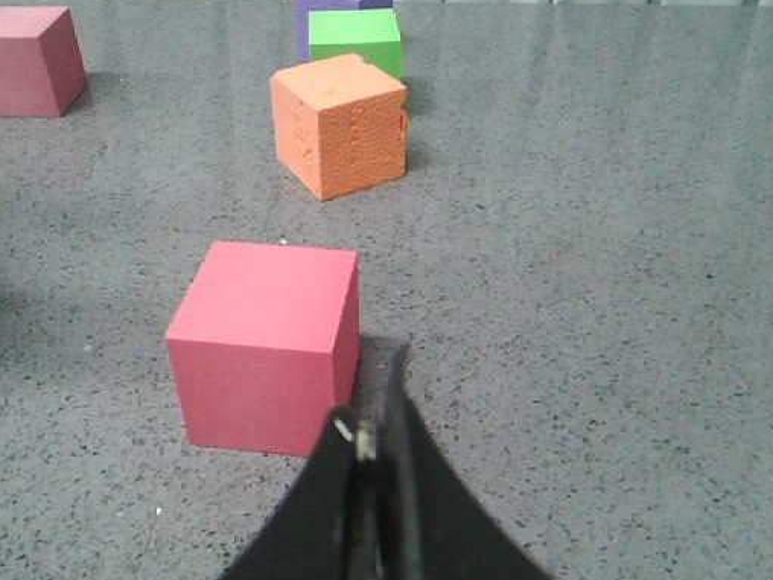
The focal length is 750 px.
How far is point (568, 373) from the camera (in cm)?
33.2
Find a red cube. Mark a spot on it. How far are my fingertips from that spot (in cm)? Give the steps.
Where the fingertips would meet: pixel (378, 462), depth: about 11.7 cm
Red cube: pixel (264, 334), depth: about 27.0 cm
Ahead = object depth - fingertip depth = 27.0 - 11.7 = 15.3 cm
Right of the fingertips: about -3.7 cm
Down from the fingertips: about -0.4 cm
Straight-line distance = sqrt(ahead^2 + right^2 + down^2) = sqrt(15.3^2 + (-3.7)^2 + (-0.4)^2) = 15.7 cm
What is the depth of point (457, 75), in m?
0.589
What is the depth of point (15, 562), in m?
0.266
